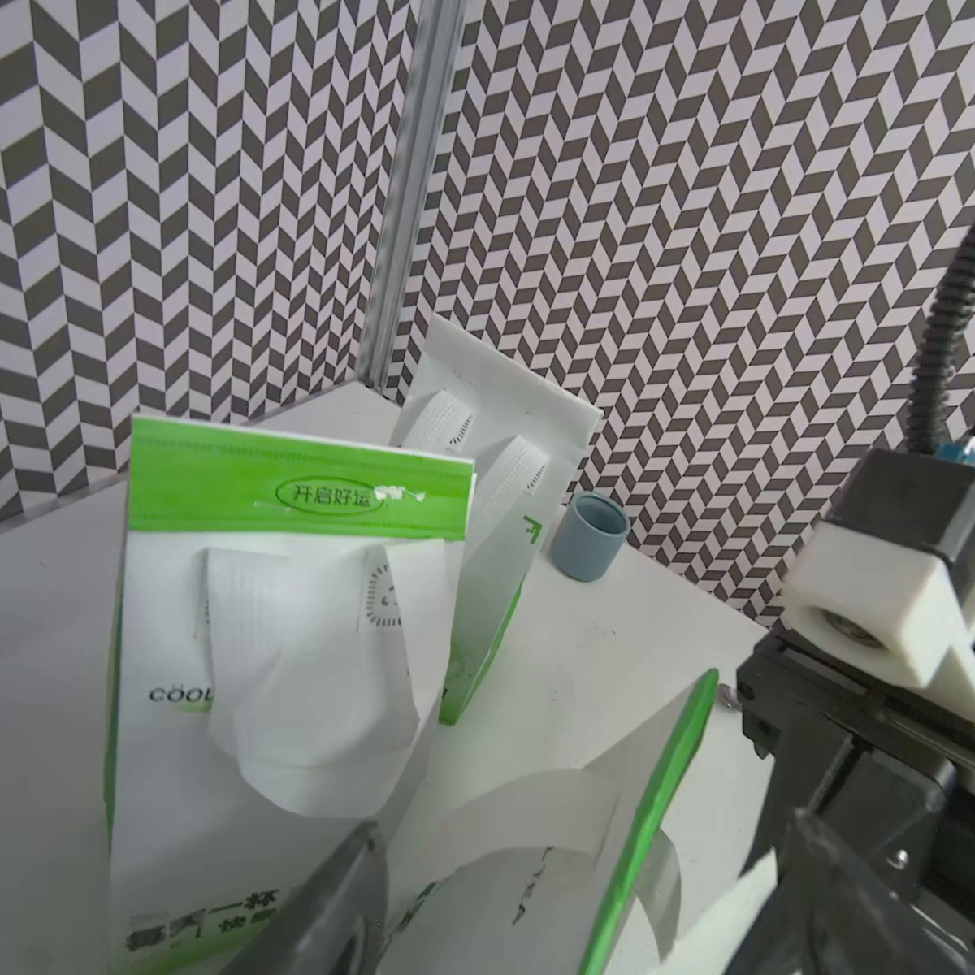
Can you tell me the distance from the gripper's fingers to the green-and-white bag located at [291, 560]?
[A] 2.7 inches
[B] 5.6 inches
[B]
